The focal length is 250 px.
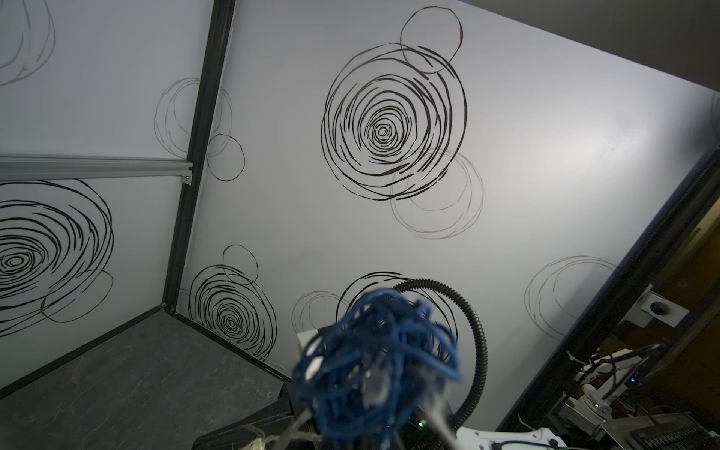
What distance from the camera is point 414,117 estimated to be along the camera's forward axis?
546mm

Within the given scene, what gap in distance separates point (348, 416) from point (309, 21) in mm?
691

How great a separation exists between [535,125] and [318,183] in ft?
1.561

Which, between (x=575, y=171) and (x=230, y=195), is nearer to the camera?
(x=575, y=171)

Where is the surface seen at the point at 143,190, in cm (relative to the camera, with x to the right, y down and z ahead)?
(-50.5, -8.3, 59.5)

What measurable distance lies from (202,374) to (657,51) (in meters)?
1.121

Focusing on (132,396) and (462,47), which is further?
(132,396)

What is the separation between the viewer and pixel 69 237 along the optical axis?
49.6 centimetres

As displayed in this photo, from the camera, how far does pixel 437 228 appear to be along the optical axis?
1.898 feet

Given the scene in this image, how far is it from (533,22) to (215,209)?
82.9 centimetres

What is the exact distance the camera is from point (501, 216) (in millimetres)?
542

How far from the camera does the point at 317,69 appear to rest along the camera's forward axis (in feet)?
1.884

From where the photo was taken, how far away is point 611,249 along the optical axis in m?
0.508

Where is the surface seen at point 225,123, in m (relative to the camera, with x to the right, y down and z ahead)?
(-0.343, -0.253, 0.655)

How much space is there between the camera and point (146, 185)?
23.43 inches

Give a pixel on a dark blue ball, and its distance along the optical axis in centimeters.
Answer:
(374, 366), 6.5 centimeters

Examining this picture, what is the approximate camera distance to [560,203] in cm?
51.2

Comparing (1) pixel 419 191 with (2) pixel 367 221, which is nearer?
(1) pixel 419 191
